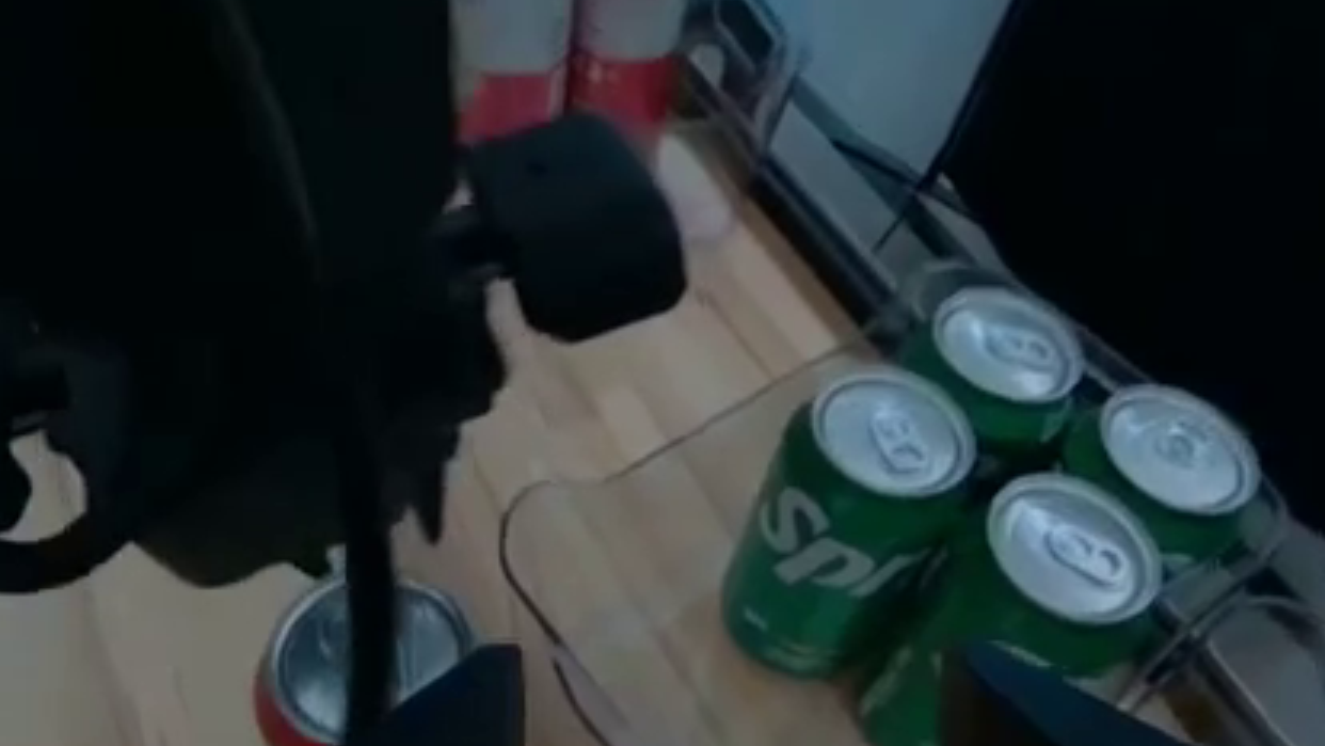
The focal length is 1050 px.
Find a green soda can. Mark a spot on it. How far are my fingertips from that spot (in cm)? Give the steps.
Where the fingertips would meet: pixel (712, 683), depth ≈ 10.9 cm
Green soda can: pixel (1153, 446), depth ≈ 35.0 cm
Ahead = object depth - fingertip depth = 35.0 - 10.9 = 24.1 cm
Right of the fingertips ≈ 17.3 cm
Down from the fingertips ≈ -3.9 cm
Straight-line distance = sqrt(ahead^2 + right^2 + down^2) = sqrt(24.1^2 + 17.3^2 + (-3.9)^2) = 29.9 cm
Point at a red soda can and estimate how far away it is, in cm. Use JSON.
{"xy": [526, 30], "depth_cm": 52.3}
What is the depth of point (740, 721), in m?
0.41
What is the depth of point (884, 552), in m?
0.35
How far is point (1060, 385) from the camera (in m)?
0.37
